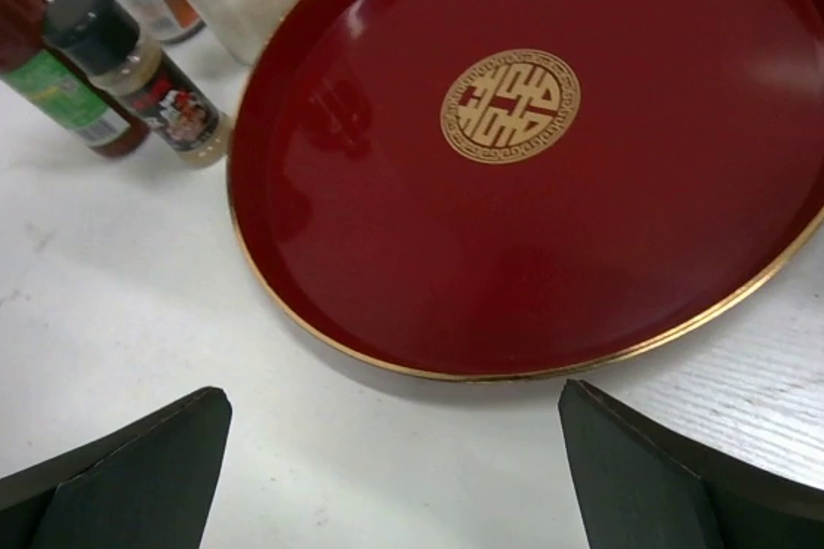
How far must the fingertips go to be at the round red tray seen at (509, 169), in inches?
About 6.7 in from the round red tray seen at (509, 169).
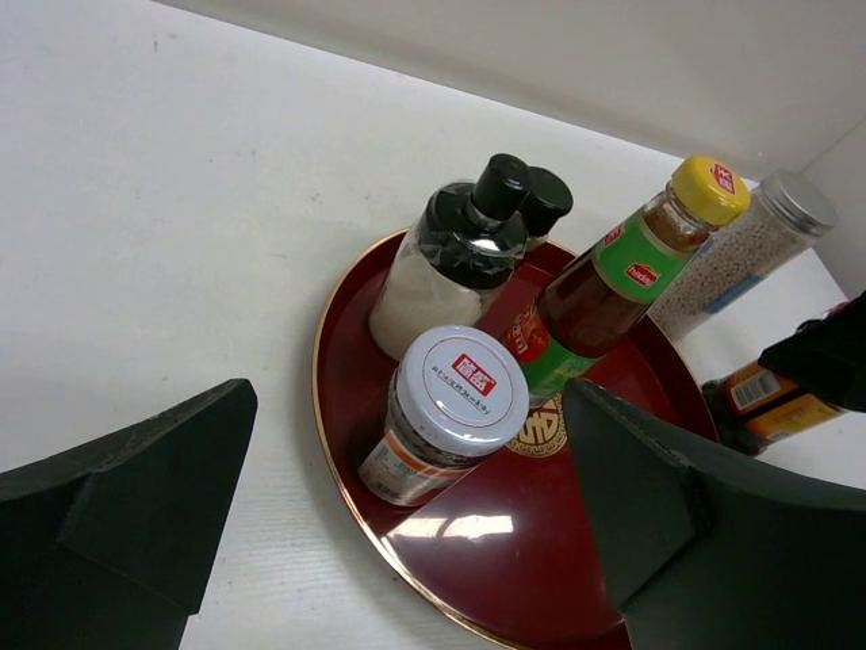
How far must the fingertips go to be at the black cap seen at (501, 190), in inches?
About 5.4 in from the black cap seen at (501, 190).
